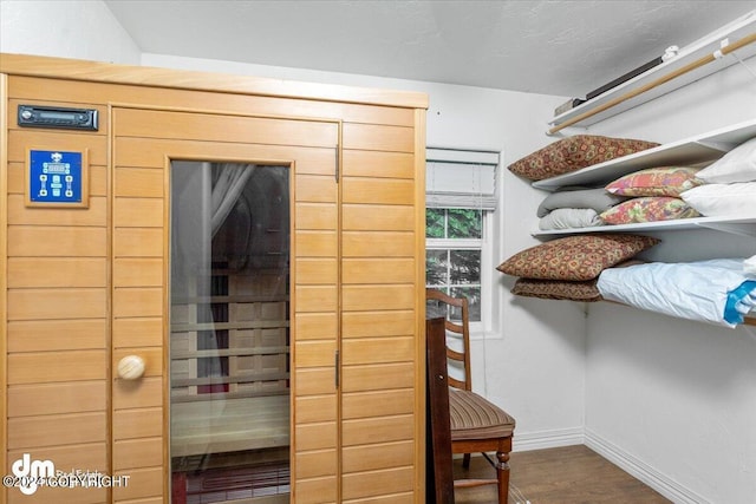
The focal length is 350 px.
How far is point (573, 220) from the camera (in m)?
2.145
